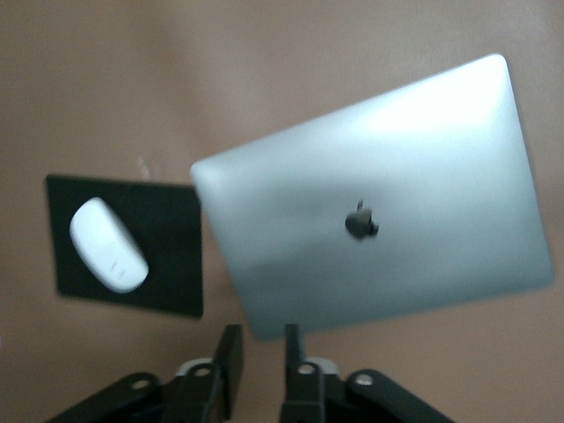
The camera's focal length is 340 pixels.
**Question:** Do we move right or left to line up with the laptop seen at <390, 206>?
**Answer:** Right

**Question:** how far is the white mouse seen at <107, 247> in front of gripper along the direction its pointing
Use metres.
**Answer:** Approximately 0.223 m

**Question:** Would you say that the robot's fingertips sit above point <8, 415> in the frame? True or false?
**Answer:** True

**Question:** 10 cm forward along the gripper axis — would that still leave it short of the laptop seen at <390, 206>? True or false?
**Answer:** True

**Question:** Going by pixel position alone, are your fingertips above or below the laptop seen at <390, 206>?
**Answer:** Below

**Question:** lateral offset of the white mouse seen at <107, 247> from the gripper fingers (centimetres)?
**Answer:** 19.2 cm left

